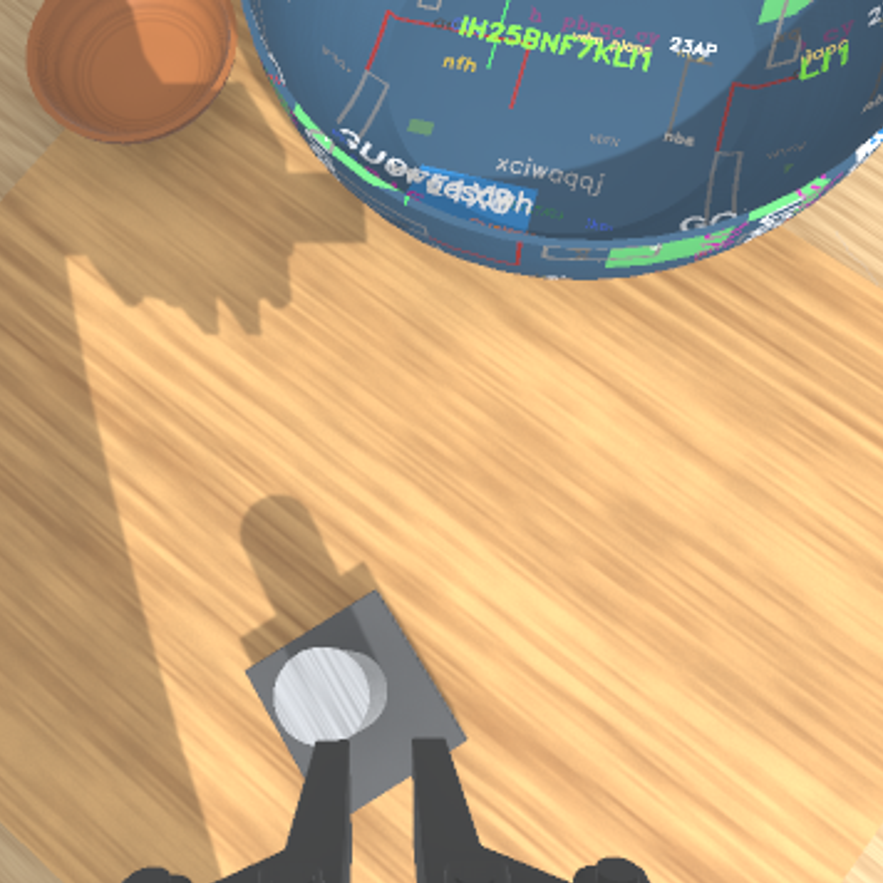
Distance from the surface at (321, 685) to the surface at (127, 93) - 27.7 centimeters
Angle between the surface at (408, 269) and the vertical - 90 deg
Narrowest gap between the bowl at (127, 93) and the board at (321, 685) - 20.2 centimeters
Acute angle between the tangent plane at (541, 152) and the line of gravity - 90 deg
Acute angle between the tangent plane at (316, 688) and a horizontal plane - 0 deg
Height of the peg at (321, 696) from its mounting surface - 6.3 centimeters
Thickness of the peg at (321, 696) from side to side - 2.7 centimeters
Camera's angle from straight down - 14 deg
